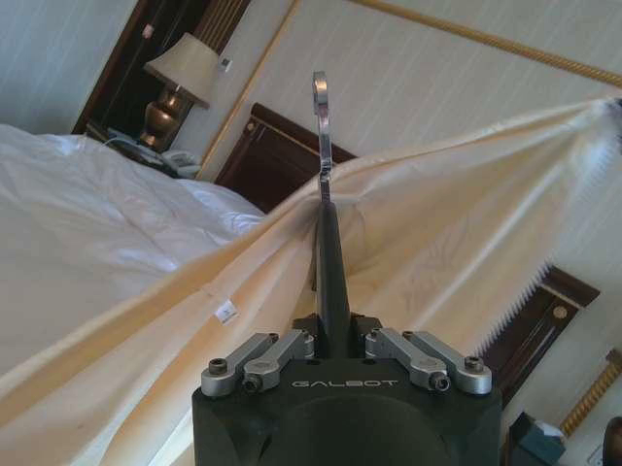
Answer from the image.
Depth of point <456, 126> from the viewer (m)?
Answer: 1.814 m
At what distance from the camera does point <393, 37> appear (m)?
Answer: 2.024 m
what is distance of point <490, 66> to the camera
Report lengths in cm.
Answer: 178.1 cm
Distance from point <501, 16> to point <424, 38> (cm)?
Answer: 35.8 cm
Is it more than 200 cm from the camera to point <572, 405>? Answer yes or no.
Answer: No
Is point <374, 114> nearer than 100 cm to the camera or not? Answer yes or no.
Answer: No
